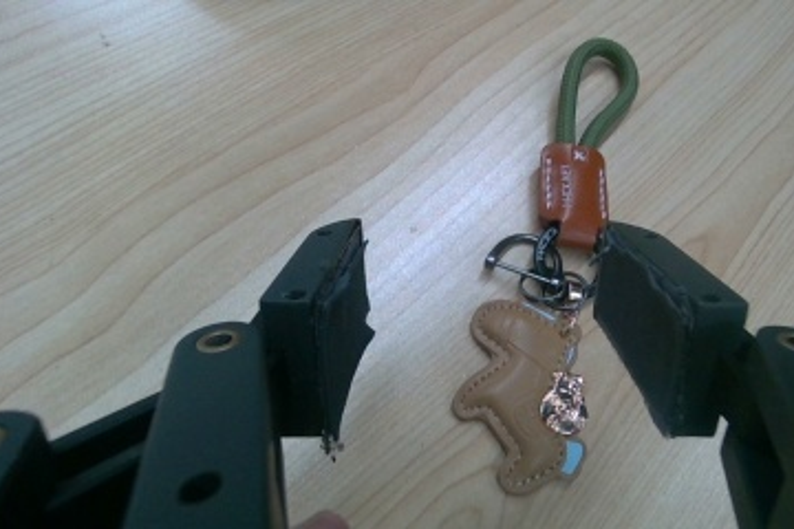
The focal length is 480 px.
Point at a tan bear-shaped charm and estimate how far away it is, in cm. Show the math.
Position in the image: (521, 336)
Edges: (519, 303), (519, 492)
Span in pixels = 492 - 303 = 189 px
Physical span ≈ 5.7 cm
Distance = focal length * physical span / span in pixels = 480 * 5.7 / 189 = 14.5 cm
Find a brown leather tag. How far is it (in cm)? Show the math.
Position in the image: (574, 186)
Edges: (539, 197), (607, 197)
Span in pixels = 607 - 539 = 68 px
Physical span ≈ 2.5 cm
Distance = focal length * physical span / span in pixels = 480 * 2.5 / 68 = 17.6 cm
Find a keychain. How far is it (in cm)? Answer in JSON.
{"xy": [521, 395], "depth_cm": 14.4}
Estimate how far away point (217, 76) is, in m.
0.18
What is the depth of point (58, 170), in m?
0.16
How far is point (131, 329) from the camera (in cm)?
14.2
